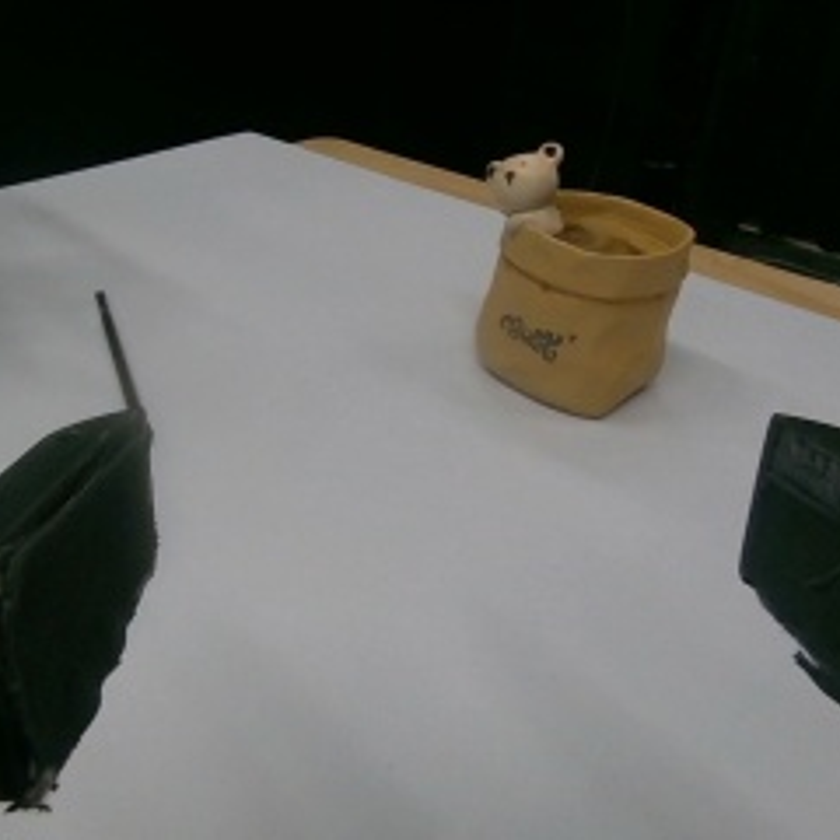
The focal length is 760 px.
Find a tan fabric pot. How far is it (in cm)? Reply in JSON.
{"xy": [582, 288], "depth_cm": 30.3}
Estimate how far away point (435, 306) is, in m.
0.42
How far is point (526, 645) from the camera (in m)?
0.23
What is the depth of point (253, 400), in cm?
34.5
